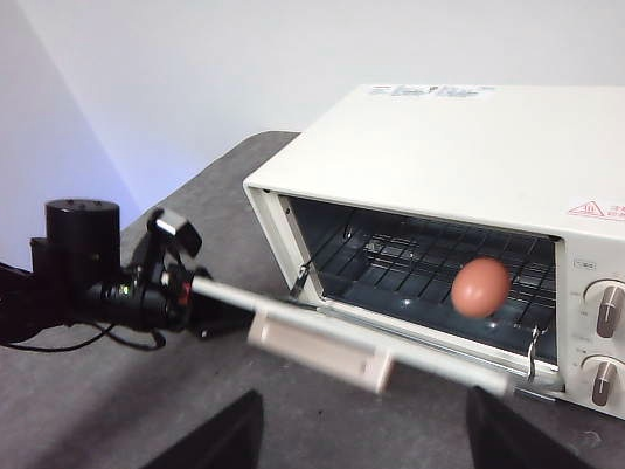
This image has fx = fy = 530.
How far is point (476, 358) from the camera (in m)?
0.471
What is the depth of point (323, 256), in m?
0.560
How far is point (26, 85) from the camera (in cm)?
131.9
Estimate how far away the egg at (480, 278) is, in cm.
45.8
